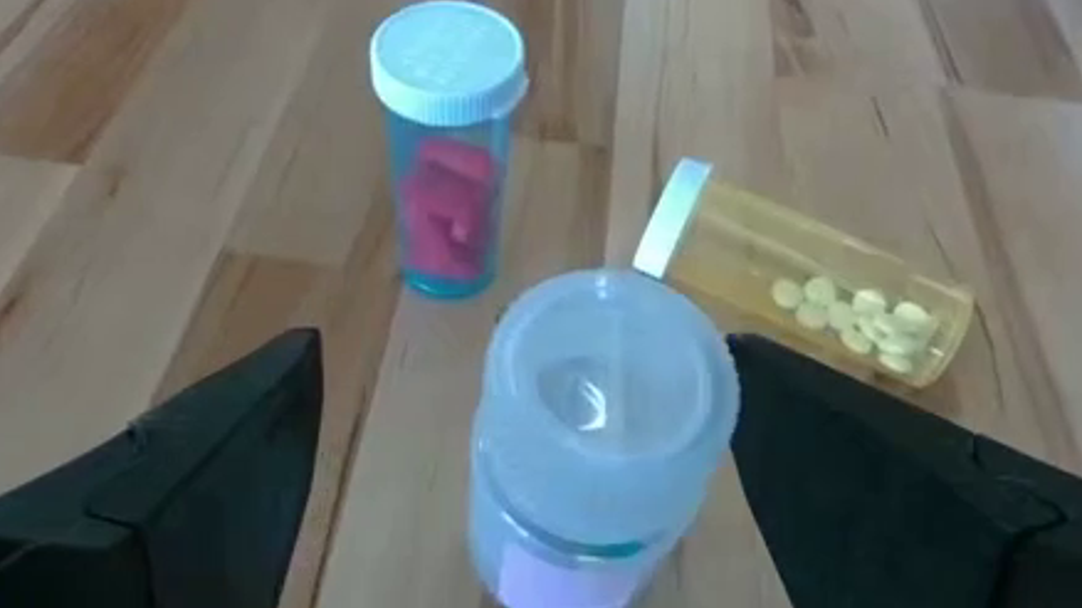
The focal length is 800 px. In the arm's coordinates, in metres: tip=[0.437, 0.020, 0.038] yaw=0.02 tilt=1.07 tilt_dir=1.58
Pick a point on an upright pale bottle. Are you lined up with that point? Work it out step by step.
Upright pale bottle: at (589, 446)
Where the gripper would land if lowered straight down: (538, 371)
Error right in the picture ≈ 0.005 m
Error up in the picture ≈ -0.015 m
Picture right, in the arm's axes = (cos(yaw), sin(yaw)) = (cos(0.02), sin(0.02)) = (1.000, 0.020)
Picture up, in the arm's axes = (-sin(yaw), cos(yaw)) = (-0.020, 1.000)
Move = error right · picture right + error up · picture up = 0.005 · (1.000, 0.020) + (-0.015) · (-0.020, 1.000) = (0.005, -0.015) m
Target = tip + move = (0.437, 0.020) + (0.005, -0.015) = (0.442, 0.005) m
Distance to move = √(0.005² + (-0.015)²) = 0.016 m
Lined up (within 0.02 m)? 0.016 < 0.02, so yes
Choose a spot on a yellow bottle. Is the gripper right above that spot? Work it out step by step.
Yellow bottle: at (811, 275)
Where the gripper would land if lowered straight down: (538, 371)
Error right in the picture ≈ 0.064 m
Error up in the picture ≈ 0.047 m
Picture right, in the arm's axes = (cos(yaw), sin(yaw)) = (cos(0.02), sin(0.02)) = (1.000, 0.020)
Picture up, in the arm's axes = (-sin(yaw), cos(yaw)) = (-0.020, 1.000)
Move = error right · picture right + error up · picture up = 0.064 · (1.000, 0.020) + 0.047 · (-0.020, 1.000) = (0.063, 0.048) m
Target = tip + move = (0.437, 0.020) + (0.063, 0.048) = (0.500, 0.068) m
Distance to move = √(0.063² + 0.048²) = 0.079 m
Lined up (within 0.02 m)? 0.079 ≥ 0.02, so no
